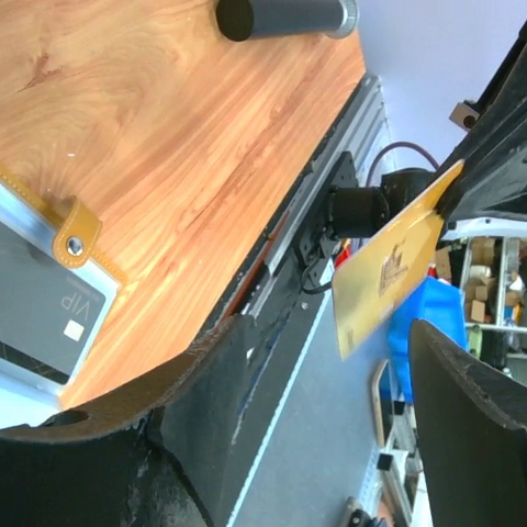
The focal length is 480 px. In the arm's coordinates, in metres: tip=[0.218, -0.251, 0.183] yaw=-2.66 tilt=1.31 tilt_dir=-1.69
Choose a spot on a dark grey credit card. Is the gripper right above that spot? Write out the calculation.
Dark grey credit card: pixel (1, 296)
Where the gripper would land: (327, 323)
Offset right in the picture ≈ 0.000 m
Offset up in the picture ≈ 0.004 m
Picture right, in the arm's axes = (cos(yaw), sin(yaw)) = (cos(-2.66), sin(-2.66)) = (-0.886, -0.463)
Picture up, in the arm's axes = (-sin(yaw), cos(yaw)) = (0.463, -0.886)
Move = offset right * picture right + offset up * picture up = 0.000 * (-0.886, -0.463) + 0.004 * (0.463, -0.886) = (0.002, -0.004) m
Target = tip + move = (0.218, -0.251) + (0.002, -0.004) = (0.220, -0.255) m
Length of the move = sqrt(0.002^2 + (-0.004)^2) = 0.004 m
Lined up (within 0.02 m)? 0.004 < 0.02, so yes
